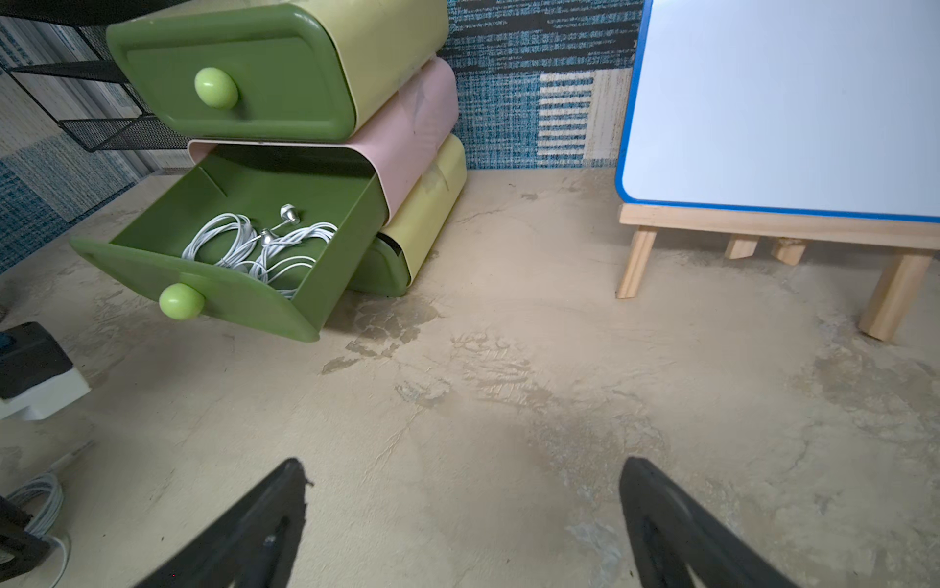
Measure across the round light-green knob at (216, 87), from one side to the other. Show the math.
True size ≈ 2.5 cm
Edges: (203, 101), (228, 76)
Size in pixels = √((228 - 203)² + (101 - 76)²) = 35 px
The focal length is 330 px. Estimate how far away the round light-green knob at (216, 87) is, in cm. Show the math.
Distance = focal length × true size / size in pixels = 330 × 2.5 / 35 = 23.6 cm
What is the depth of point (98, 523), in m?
0.240
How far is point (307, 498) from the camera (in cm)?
23.4
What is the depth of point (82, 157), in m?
0.600
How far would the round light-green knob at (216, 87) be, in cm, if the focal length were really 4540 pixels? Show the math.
Distance = focal length × true size / size in pixels = 4540 × 2.5 / 35 = 324.3 cm
